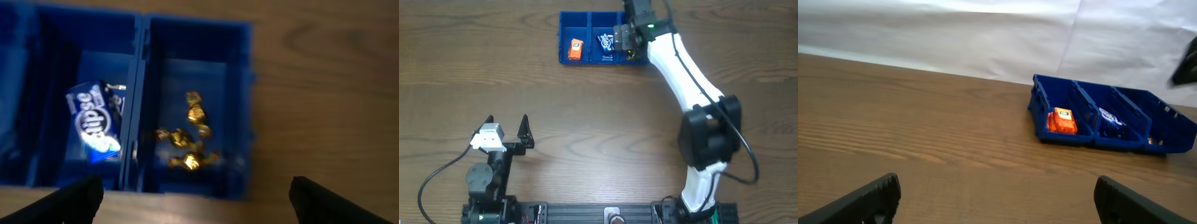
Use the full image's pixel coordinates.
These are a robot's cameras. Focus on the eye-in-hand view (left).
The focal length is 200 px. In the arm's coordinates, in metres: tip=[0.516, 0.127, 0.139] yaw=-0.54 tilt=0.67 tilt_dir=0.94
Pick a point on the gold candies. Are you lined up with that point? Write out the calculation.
Gold candies: at (186, 140)
Spot straight below the gripper: (191, 160)
Offset right in the picture ≈ -0.005 m
Offset up in the picture ≈ 0.022 m
Picture right, in the arm's axes = (cos(yaw), sin(yaw)) = (cos(-0.54), sin(-0.54)) = (0.858, -0.514)
Picture up, in the arm's axes = (-sin(yaw), cos(yaw)) = (0.514, 0.858)
Move = offset right × picture right + offset up × picture up = -0.005 × (0.858, -0.514) + 0.022 × (0.514, 0.858) = (0.007, 0.021) m
Goal = tip + move = (0.516, 0.127) + (0.007, 0.021) = (0.523, 0.148) m
Length of the move = √(0.007² + 0.021²) = 0.022 m
Lined up (within 0.02 m)? 0.022 ≥ 0.02, so no
